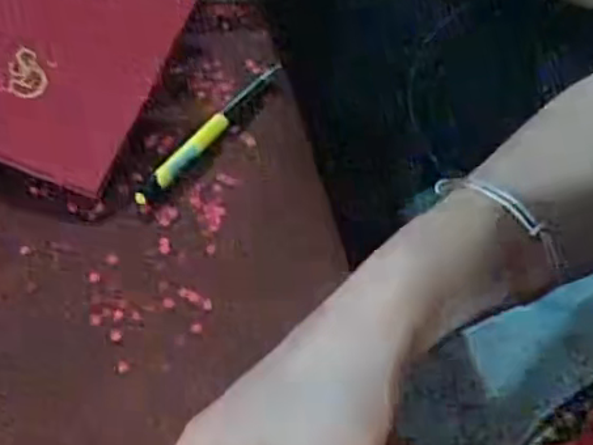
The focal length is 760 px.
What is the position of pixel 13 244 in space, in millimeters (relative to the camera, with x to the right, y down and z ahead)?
(-150, 11, 397)

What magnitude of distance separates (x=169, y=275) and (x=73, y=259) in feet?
0.169

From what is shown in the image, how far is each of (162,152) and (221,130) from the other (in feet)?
0.119

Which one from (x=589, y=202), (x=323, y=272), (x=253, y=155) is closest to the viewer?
(x=589, y=202)

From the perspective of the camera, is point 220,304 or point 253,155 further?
point 253,155

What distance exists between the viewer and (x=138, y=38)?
488mm

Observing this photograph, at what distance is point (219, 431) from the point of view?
0.816 ft

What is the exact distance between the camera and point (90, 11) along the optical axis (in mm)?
472

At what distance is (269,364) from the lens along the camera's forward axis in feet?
0.864

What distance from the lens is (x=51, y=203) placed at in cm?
41.6

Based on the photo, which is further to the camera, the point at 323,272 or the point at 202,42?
the point at 202,42

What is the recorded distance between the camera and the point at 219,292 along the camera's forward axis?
0.384 meters

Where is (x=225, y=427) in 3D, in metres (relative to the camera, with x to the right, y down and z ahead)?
(-0.023, 0.067, 0.249)

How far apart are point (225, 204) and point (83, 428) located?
0.141m

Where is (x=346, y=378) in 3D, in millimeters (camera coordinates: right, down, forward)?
(16, 50, 246)

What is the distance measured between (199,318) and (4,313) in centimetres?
9.8

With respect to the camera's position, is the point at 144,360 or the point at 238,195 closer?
the point at 144,360

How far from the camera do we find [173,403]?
0.348 metres

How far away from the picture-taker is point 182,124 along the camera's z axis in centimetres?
45.1

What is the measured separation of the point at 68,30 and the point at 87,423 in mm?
264

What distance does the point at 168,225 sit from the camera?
409 mm

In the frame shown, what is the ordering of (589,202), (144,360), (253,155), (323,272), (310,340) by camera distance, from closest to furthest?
(310,340) → (589,202) → (144,360) → (323,272) → (253,155)

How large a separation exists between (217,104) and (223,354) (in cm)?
17.5
